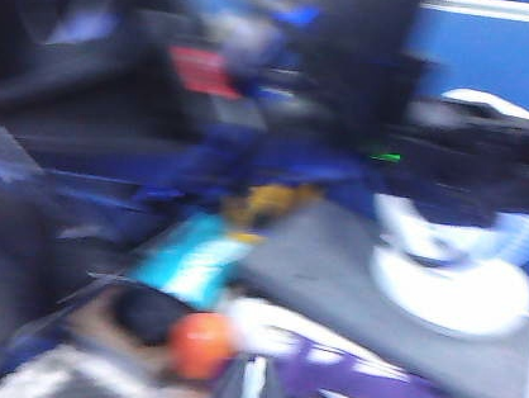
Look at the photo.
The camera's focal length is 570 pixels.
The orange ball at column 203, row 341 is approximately 82 millimetres in width.
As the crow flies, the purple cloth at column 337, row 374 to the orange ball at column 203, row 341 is 165 millimetres.
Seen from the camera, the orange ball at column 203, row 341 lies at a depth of 696 millimetres.
